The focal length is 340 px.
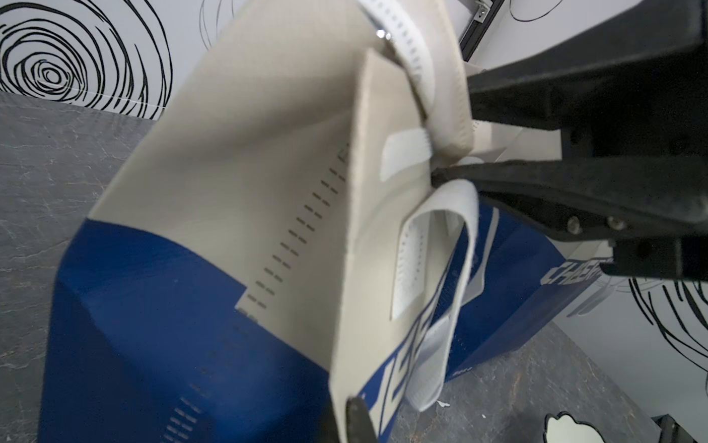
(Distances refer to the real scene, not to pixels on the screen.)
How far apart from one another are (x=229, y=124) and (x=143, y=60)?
55.8cm

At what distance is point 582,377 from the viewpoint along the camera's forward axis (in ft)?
1.83

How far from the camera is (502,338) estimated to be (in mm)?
392

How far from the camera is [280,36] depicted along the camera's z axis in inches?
2.76

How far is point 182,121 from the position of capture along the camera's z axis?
7.3 cm

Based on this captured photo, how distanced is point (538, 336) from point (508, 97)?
57.1 centimetres

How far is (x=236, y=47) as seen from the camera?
6.9 cm

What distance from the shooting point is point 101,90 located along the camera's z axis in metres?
0.49

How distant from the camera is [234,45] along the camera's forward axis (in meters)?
0.07

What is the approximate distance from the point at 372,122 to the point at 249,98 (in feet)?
0.09

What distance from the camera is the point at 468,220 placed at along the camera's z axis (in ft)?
0.35

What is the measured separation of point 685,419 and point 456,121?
0.78 m

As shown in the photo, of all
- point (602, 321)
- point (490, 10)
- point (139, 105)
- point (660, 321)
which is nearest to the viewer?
point (139, 105)

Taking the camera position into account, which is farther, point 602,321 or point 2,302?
point 602,321

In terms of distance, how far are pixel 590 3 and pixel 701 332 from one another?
0.59 m

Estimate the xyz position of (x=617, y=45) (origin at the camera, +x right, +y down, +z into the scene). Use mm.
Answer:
(85, -53, 112)

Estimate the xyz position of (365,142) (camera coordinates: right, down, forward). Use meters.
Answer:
(0.002, -0.015, 0.070)

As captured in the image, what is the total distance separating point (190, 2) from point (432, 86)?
55.6 centimetres

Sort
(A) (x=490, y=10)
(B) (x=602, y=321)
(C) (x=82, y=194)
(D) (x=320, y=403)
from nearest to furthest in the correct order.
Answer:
(D) (x=320, y=403), (C) (x=82, y=194), (B) (x=602, y=321), (A) (x=490, y=10)

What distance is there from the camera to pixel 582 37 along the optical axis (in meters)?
0.12

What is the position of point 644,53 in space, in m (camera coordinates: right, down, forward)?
(0.091, -0.049, 0.109)

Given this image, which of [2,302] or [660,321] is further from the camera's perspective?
[660,321]

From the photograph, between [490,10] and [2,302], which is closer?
[2,302]
